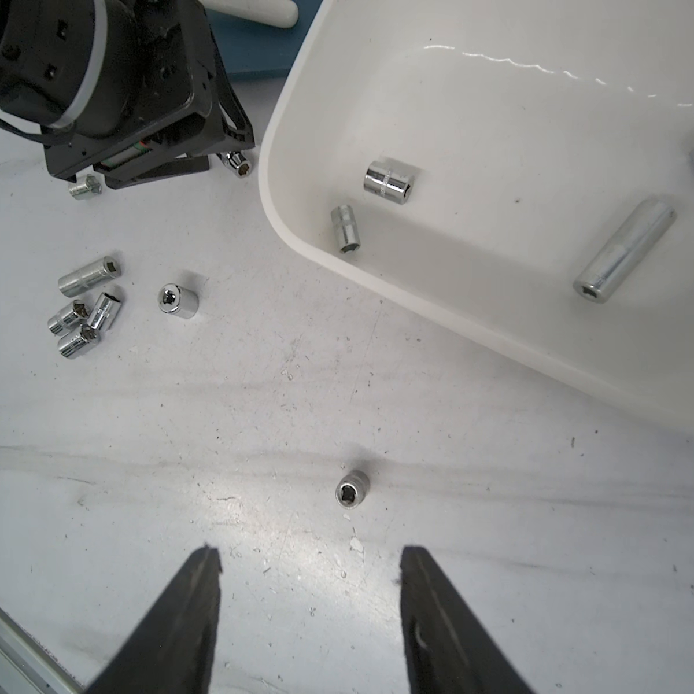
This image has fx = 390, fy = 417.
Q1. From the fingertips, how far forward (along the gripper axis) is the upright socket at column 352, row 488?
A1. about 9.7 centimeters

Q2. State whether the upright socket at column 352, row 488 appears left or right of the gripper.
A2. right

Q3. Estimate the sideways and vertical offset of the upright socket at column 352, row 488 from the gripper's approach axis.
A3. right by 2.1 centimeters; down by 7.3 centimeters

